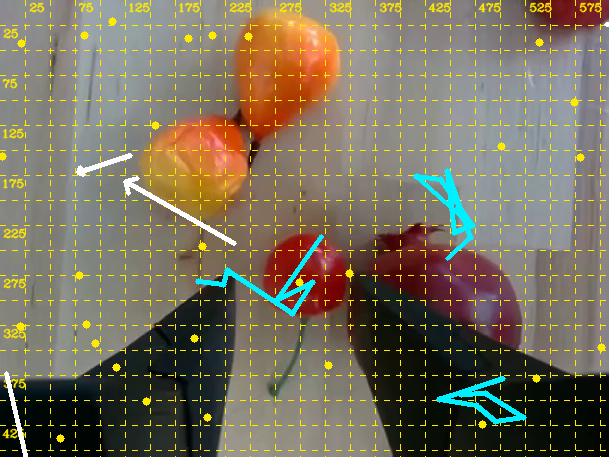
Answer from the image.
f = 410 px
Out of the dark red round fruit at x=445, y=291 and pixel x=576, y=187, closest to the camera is the dark red round fruit at x=445, y=291.
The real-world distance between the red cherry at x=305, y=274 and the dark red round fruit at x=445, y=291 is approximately 3.8 centimetres.
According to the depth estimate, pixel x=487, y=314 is 10.9 centimetres from the camera.
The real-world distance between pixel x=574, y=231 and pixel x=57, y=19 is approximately 19.2 centimetres.
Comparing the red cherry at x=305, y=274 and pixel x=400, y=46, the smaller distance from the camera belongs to the red cherry at x=305, y=274.
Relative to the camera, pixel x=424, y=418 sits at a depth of 7.1 centimetres.
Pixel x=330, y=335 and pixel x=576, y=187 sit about 10.4 centimetres from each other.
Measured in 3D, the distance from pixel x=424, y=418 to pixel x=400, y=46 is 12.1 centimetres.
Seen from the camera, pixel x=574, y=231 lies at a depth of 15.8 centimetres.
